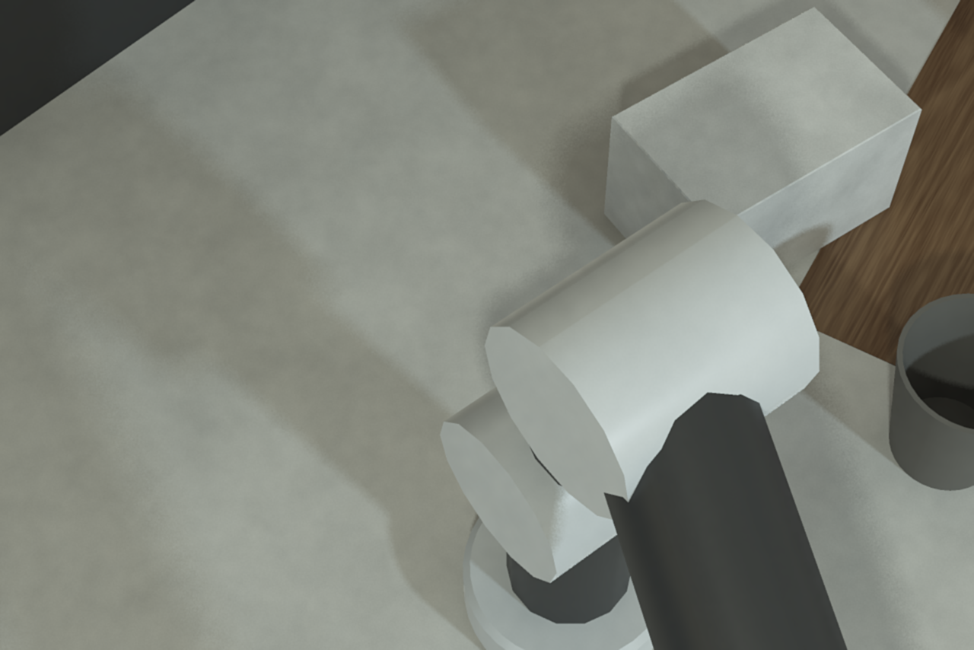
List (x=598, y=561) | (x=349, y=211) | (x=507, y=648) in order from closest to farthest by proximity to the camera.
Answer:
(x=598, y=561)
(x=507, y=648)
(x=349, y=211)

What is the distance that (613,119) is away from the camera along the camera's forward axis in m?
0.961

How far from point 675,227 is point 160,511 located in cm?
43.6

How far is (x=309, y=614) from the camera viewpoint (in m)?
0.905

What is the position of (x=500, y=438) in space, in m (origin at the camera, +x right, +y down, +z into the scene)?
(0.006, 0.050, 0.716)

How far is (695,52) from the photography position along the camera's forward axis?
3.663 ft

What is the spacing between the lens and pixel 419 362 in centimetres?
99.0

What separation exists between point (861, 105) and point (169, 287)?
43.8 centimetres

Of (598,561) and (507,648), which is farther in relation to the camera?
(507,648)

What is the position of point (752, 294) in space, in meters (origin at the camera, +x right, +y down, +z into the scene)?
(0.098, -0.011, 0.602)

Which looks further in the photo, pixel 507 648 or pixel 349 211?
pixel 349 211

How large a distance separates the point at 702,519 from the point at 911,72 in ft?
2.015

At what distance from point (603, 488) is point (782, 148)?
0.394m

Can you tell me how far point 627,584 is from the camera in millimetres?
862

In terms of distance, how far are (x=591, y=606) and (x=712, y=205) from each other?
29.4cm

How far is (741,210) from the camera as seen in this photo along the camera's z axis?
0.923 meters

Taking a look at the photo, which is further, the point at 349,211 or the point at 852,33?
the point at 852,33

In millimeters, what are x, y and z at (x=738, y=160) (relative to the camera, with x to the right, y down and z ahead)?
(146, -95, 942)

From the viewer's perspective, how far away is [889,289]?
101.2 cm

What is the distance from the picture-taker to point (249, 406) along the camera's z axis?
3.200 ft

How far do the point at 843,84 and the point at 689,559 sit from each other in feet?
1.554

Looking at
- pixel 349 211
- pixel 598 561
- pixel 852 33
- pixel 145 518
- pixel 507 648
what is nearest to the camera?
pixel 598 561

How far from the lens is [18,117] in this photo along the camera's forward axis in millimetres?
1088
